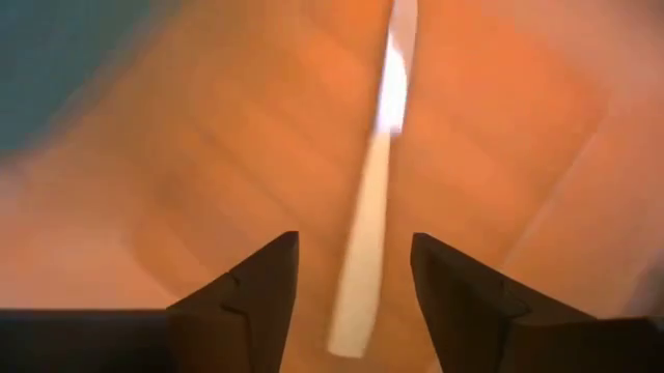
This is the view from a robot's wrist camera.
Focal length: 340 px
lateral move to align with the knife at (370, 224): right 1.1 cm
the knife at (370, 224) distance along gripper axis: 6.1 cm
